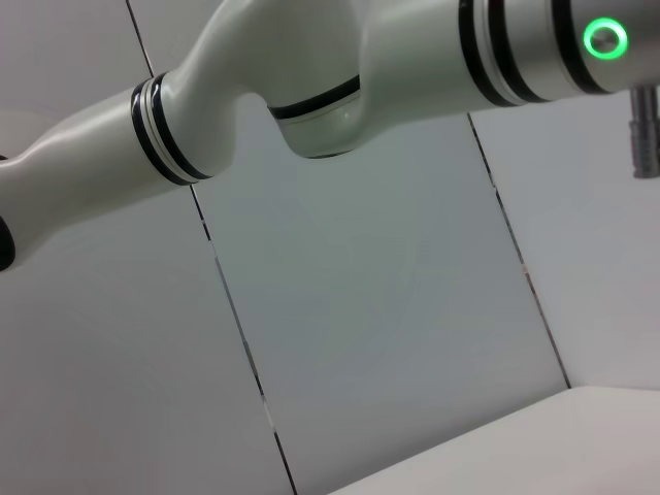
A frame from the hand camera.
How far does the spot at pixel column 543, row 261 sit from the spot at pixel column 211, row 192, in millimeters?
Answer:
My estimate is 439 millimeters.
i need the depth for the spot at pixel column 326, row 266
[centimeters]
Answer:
Somewhere near 79.6 centimeters.
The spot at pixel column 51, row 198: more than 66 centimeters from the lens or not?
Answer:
No
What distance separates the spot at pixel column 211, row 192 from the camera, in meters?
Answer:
0.770 meters from the camera.
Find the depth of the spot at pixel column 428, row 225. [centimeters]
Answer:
About 83.9 centimeters from the camera.
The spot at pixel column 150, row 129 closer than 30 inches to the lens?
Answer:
Yes
